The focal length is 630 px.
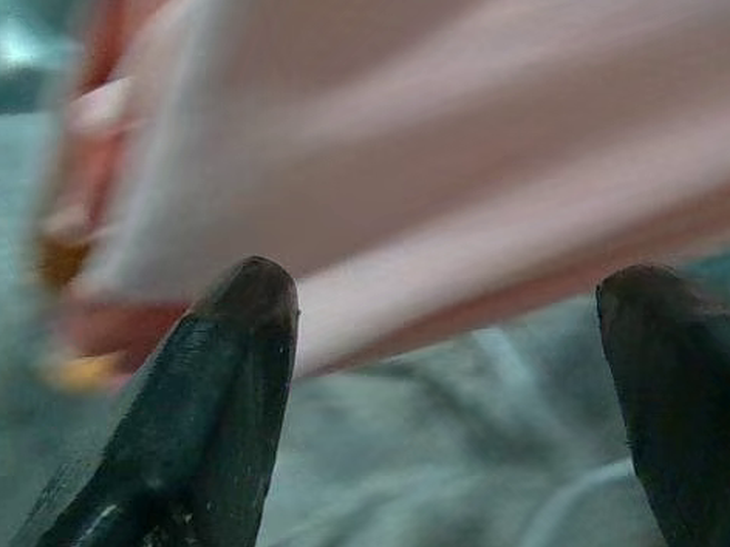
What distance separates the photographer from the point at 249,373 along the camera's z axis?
0.233 ft

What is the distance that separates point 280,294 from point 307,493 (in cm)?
84.2

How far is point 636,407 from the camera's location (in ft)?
0.284

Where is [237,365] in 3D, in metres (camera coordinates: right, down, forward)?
(-0.014, 0.010, 0.069)

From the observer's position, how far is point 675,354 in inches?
2.85

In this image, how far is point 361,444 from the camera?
90.8cm

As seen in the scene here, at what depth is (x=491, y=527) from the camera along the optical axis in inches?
38.14

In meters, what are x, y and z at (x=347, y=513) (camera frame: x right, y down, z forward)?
(-0.023, 0.336, 0.888)

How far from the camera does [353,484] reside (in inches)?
35.31

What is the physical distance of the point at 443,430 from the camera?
0.964m

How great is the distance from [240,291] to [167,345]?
18 mm

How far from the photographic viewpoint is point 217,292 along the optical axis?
8.8 centimetres

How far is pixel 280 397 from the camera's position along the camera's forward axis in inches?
3.82

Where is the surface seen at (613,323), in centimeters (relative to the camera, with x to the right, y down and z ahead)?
(3.8, 0.8, 9.2)
